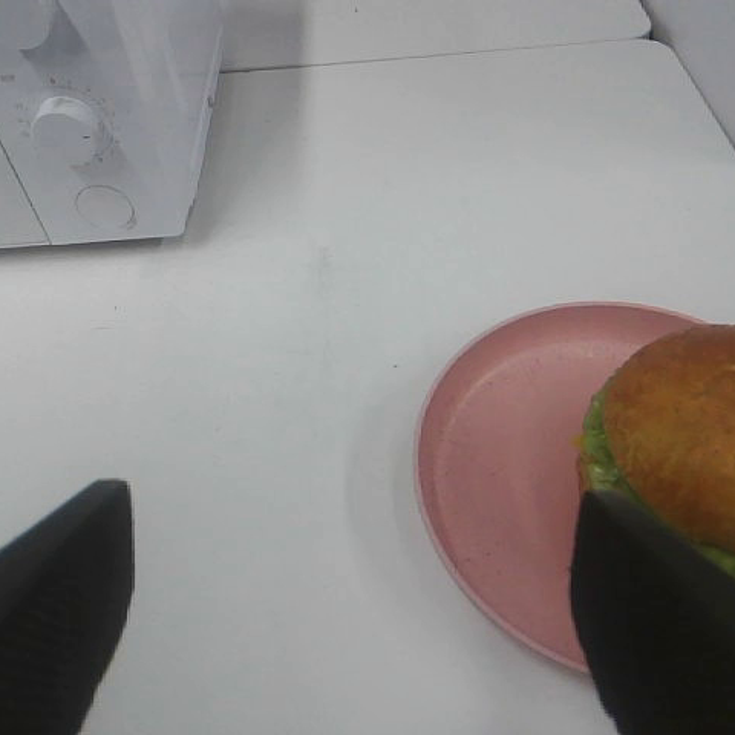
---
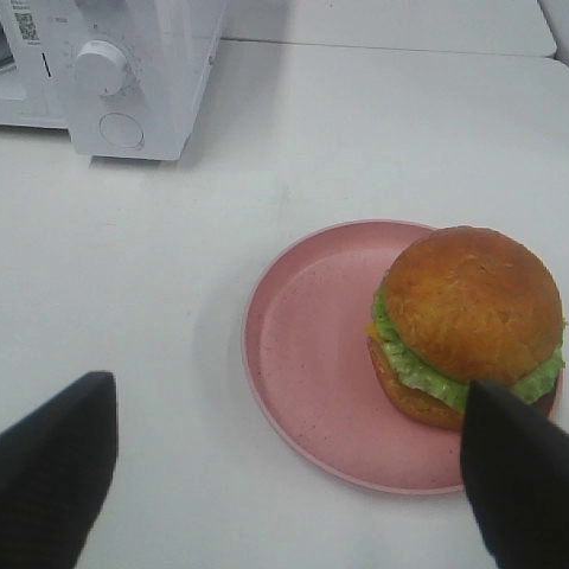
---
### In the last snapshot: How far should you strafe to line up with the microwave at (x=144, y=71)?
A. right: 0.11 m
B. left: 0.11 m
B

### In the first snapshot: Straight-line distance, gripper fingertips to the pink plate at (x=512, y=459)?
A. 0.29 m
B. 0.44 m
A

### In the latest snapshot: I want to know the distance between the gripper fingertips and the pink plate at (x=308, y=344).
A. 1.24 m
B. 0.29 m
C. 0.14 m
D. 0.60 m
B

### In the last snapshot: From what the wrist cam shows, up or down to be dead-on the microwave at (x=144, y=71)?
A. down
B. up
B

